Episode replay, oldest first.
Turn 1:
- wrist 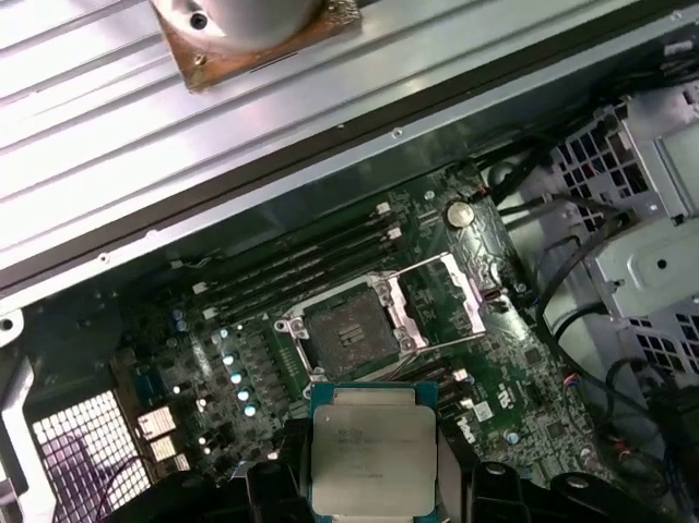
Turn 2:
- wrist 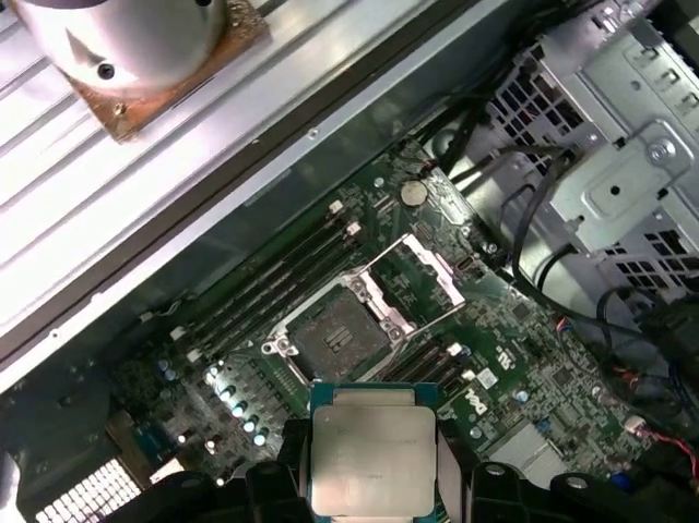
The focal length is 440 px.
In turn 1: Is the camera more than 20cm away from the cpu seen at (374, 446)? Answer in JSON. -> {"value": false}
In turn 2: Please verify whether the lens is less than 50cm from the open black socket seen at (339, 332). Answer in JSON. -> {"value": true}
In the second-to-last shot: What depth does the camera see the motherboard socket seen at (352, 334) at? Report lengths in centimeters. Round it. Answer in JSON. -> {"value_cm": 33}
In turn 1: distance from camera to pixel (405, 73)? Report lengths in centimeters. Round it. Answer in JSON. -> {"value_cm": 37}
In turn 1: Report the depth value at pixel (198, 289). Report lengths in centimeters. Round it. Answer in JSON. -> {"value_cm": 31}
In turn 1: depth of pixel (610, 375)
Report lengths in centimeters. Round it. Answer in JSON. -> {"value_cm": 32}
